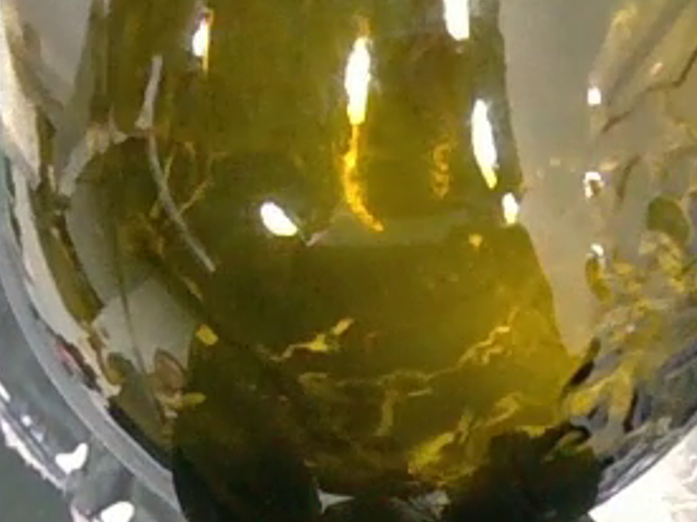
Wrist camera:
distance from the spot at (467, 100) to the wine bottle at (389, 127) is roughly 0.6 cm
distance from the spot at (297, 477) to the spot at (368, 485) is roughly 0.6 cm
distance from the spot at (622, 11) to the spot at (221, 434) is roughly 4.7 cm
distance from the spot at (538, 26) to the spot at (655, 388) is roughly 3.3 cm
